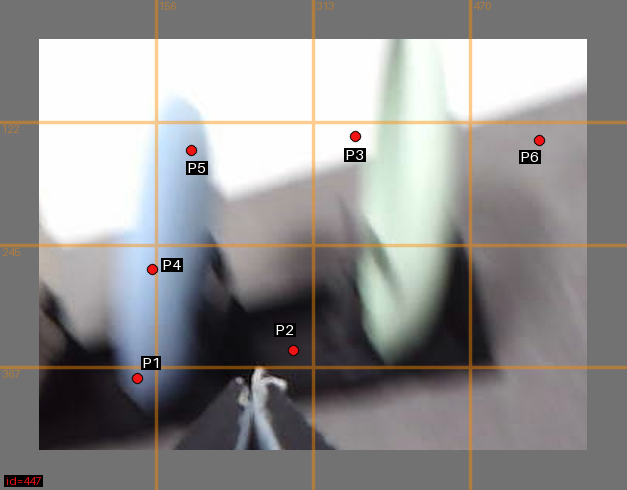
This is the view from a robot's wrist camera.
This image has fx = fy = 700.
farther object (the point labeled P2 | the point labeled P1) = the point labeled P2
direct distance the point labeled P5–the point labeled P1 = 134 mm
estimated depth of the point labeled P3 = 779 mm
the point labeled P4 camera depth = 362 mm
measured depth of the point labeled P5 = 392 mm
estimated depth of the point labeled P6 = 687 mm
